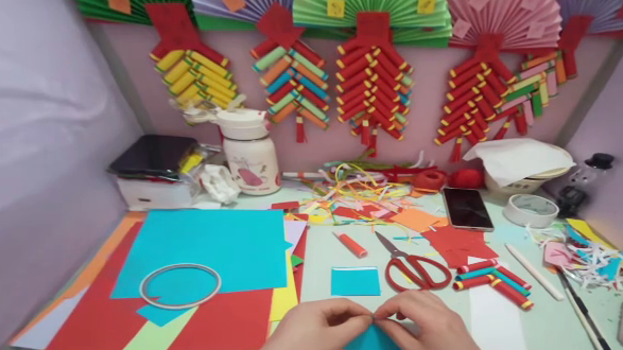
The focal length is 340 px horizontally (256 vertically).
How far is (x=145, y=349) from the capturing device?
332 millimetres

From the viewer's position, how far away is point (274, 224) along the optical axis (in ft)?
1.765

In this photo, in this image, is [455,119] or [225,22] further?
[455,119]

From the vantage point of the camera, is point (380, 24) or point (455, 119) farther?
point (455, 119)

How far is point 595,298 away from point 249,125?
59.7cm

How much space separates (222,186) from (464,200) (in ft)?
1.594

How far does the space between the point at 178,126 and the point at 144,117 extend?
4.8 centimetres

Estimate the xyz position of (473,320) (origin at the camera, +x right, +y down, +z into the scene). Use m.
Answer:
(0.190, 0.223, 0.339)

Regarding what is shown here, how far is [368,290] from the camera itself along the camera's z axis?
0.396 meters

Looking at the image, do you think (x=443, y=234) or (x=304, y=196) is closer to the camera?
(x=443, y=234)

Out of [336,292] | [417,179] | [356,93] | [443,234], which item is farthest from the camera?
[417,179]

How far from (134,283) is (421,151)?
21.48 inches

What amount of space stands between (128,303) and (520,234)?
57.5 centimetres

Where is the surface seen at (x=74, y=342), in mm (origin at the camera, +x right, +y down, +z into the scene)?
(-243, 224, 347)

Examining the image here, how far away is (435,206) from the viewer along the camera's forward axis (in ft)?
1.958

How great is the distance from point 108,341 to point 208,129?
476 millimetres

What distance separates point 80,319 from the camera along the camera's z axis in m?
0.375

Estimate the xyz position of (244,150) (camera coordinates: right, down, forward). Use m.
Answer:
(-0.103, -0.045, 0.613)

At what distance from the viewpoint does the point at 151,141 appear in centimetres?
69.9

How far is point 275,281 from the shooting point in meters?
0.416

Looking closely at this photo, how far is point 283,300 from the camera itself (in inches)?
15.11

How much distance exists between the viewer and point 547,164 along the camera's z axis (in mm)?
588

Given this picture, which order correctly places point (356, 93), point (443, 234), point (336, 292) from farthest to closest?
1. point (356, 93)
2. point (443, 234)
3. point (336, 292)
